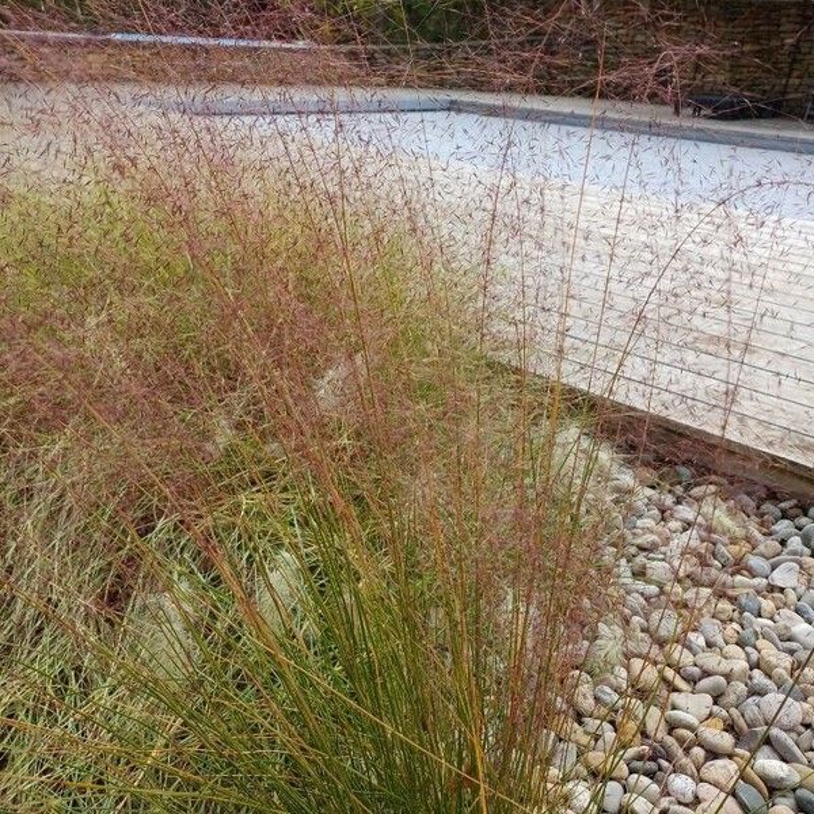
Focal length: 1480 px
Find which of the point at x=399, y=679 and the grey stone at x=776, y=773 lies farther from the camera.
grey stone at x=776, y=773

What distance separates the point at x=661, y=413 from the camera? I need it in m. Leave out the unit.
2.66

If I'm looking through this camera, how far away is the point at x=69, y=293? I need it in m. Leave out the unit.
2.40

the depth at the point at x=493, y=681? I need it in m. Leave out the unit.
1.77

